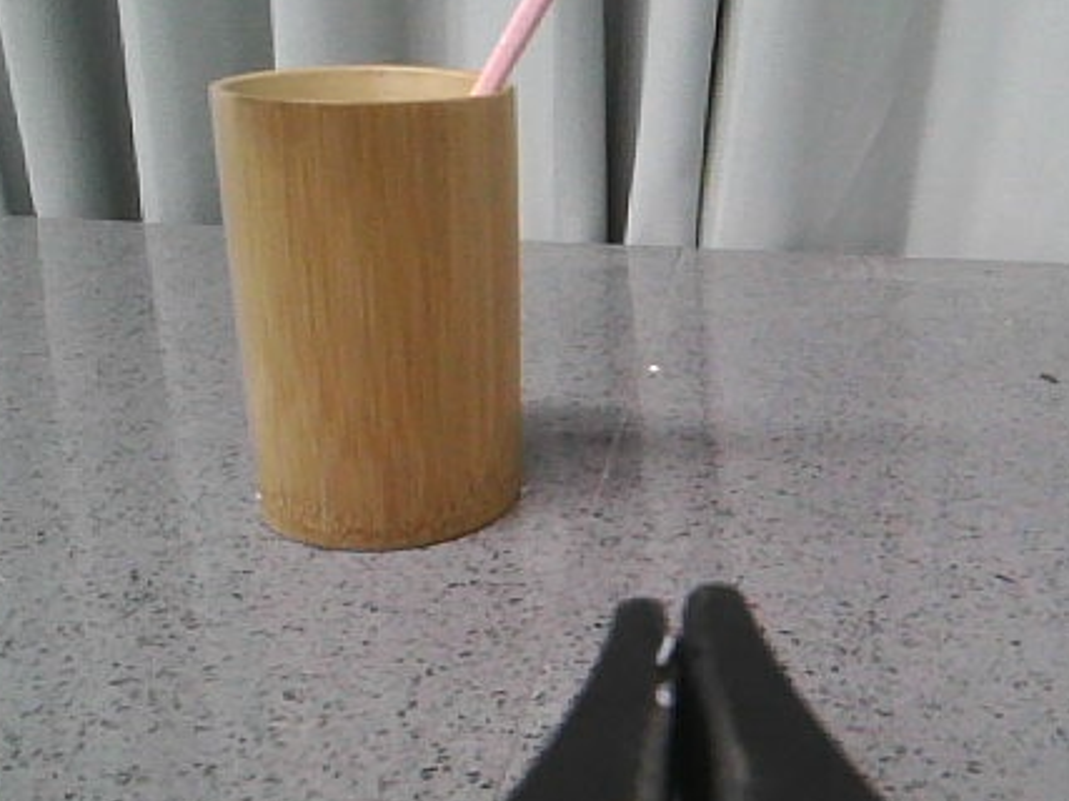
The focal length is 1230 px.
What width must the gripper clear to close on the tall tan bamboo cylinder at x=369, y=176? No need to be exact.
Around 8 centimeters, I'd say.
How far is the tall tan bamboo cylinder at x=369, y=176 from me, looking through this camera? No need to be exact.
32 centimeters or so.
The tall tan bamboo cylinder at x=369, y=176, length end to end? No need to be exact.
About 15 centimeters, I think.
